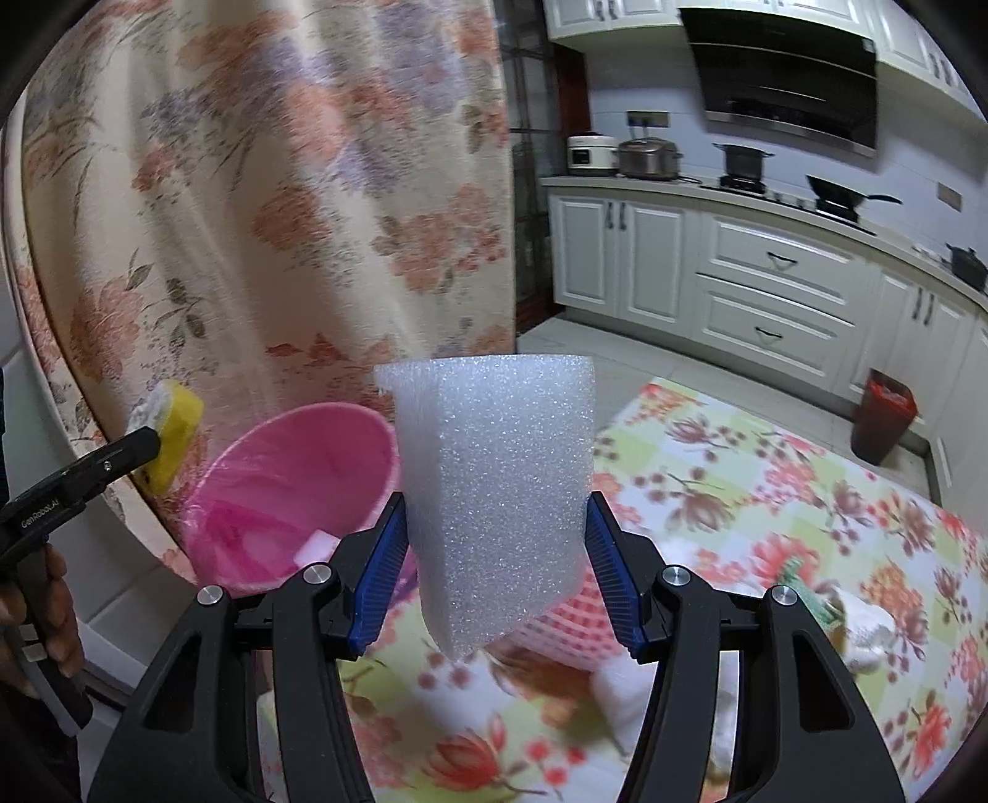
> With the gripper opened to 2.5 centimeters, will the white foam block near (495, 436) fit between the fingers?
no
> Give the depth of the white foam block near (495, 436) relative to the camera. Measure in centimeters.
9.4
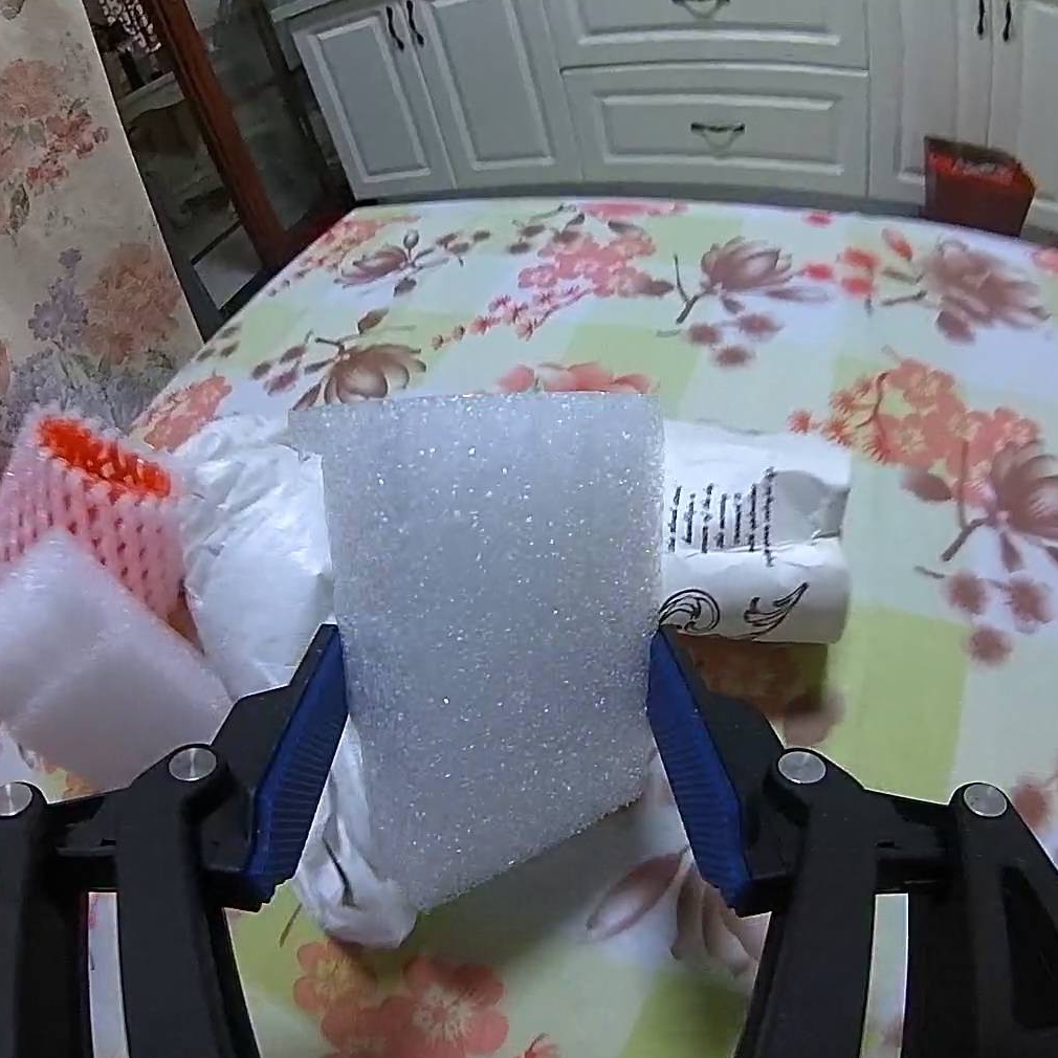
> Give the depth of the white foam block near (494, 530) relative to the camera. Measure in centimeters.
9.6
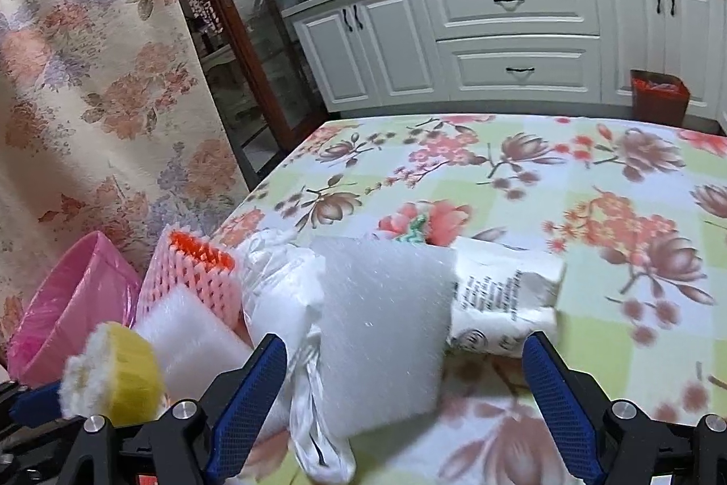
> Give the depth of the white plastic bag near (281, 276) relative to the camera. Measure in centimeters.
18.5
